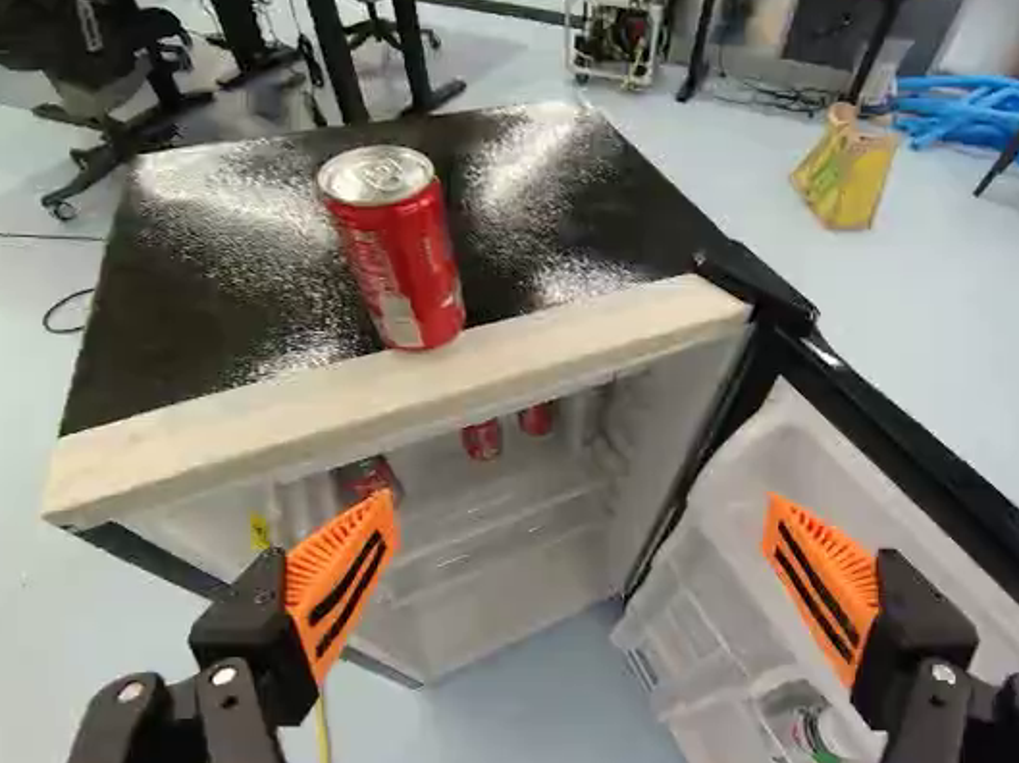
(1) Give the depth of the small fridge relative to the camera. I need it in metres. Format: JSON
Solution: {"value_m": 0.283}
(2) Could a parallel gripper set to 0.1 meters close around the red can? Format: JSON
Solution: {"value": true}
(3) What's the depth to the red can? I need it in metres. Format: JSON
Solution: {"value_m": 0.246}
